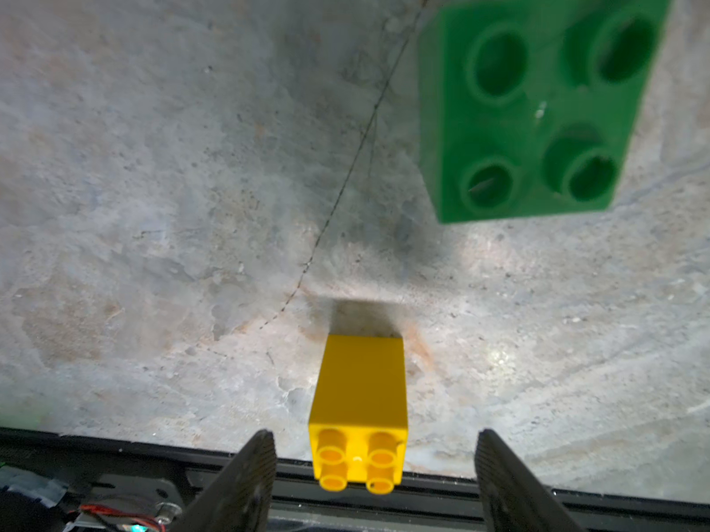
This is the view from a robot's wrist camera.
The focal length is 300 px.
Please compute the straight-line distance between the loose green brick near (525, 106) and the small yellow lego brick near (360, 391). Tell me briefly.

About 3.5 inches, straight-line.

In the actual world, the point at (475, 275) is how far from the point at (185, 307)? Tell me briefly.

About 4.5 inches, straight-line.

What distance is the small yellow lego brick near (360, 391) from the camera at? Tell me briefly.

4.0 inches from the camera.

